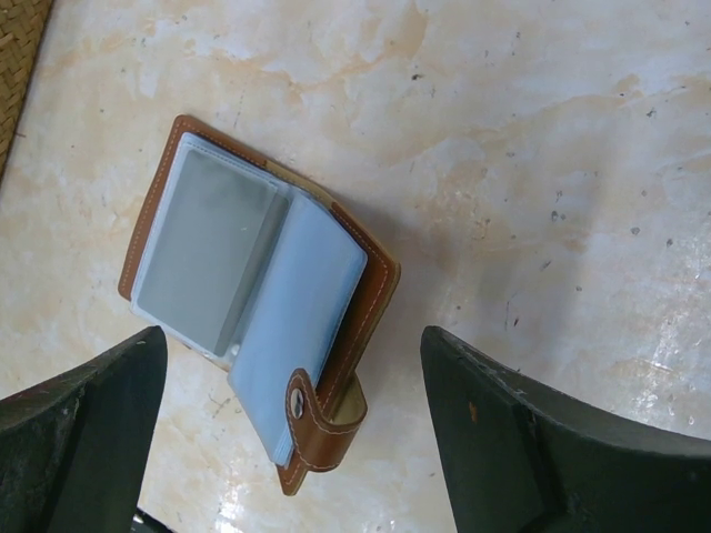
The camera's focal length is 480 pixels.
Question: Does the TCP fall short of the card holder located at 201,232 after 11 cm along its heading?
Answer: No

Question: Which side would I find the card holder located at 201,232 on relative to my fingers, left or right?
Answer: I'm going with left.

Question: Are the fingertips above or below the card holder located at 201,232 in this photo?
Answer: In the photo, the fingertips are below the card holder located at 201,232.

